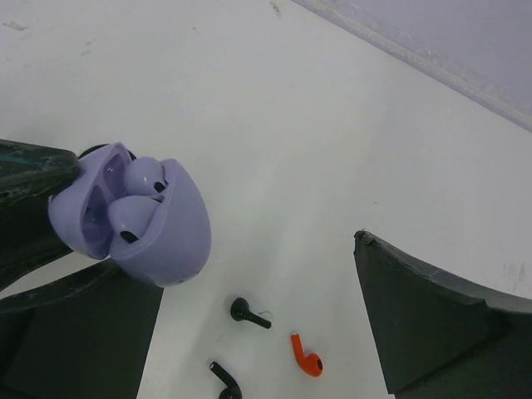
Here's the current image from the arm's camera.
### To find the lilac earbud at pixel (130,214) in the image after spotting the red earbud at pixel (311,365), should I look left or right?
left

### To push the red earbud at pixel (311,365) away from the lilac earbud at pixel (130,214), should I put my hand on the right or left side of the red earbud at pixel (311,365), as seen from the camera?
left

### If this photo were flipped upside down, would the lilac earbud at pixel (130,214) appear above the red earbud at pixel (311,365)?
no

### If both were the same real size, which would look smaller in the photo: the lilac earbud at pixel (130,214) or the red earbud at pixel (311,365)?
the red earbud

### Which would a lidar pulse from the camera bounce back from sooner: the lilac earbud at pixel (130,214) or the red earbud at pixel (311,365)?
the lilac earbud

